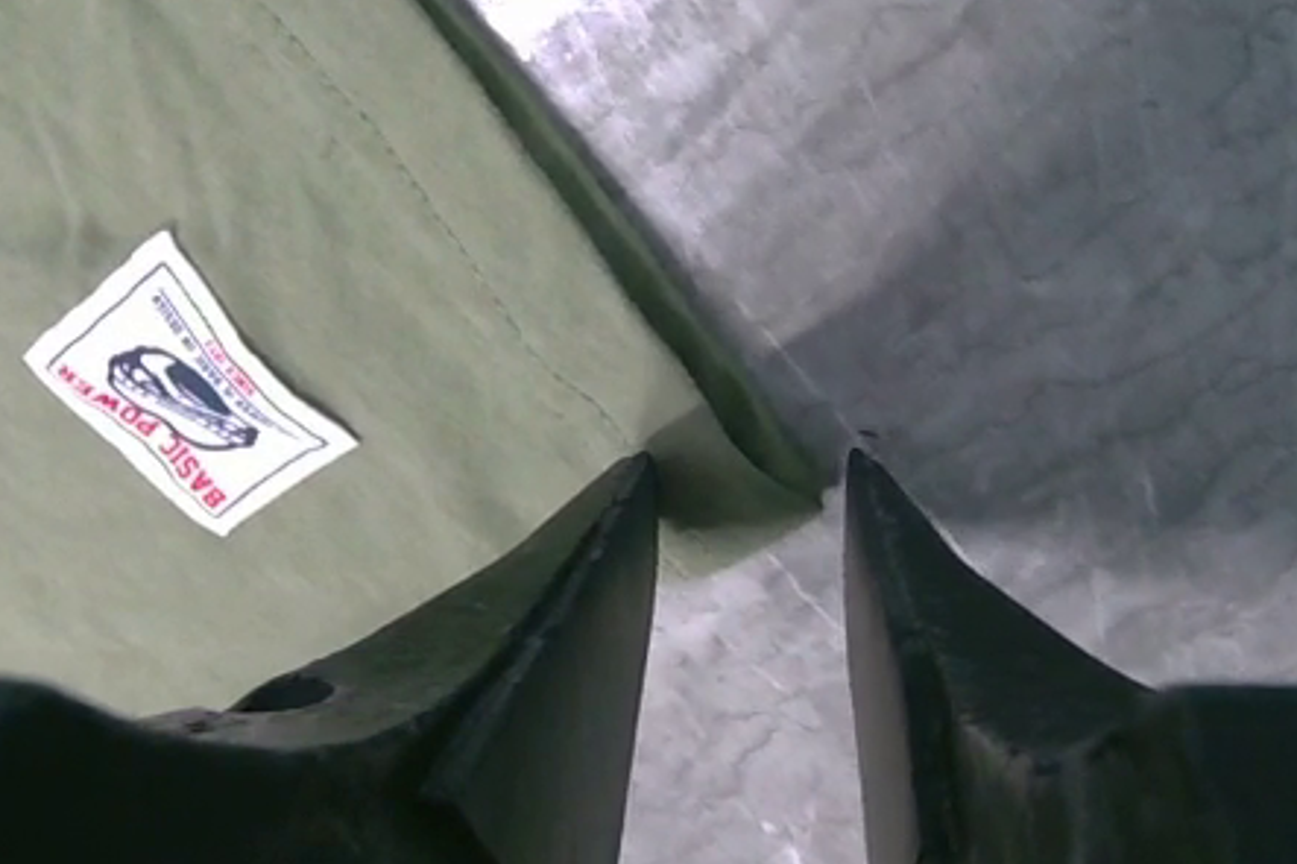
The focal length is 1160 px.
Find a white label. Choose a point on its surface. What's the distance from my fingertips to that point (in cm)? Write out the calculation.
Where the fingertips would meet: at (746, 491), depth ~ 14.9 cm
White label: at (150, 361), depth ~ 17.4 cm
Ahead = object depth - fingertip depth = 17.4 - 14.9 = 2.5 cm
Right of the fingertips ~ -9.1 cm
Down from the fingertips ~ -1.6 cm
Straight-line distance = sqrt(ahead**2 + right**2 + down**2) = sqrt(2.5**2 + (-9.1)**2 + (-1.6)**2) = 9.6 cm
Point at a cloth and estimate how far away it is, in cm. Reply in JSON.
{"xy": [130, 16], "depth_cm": 14.7}
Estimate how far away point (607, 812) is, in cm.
11.4
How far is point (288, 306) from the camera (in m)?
0.162
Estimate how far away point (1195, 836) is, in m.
0.032
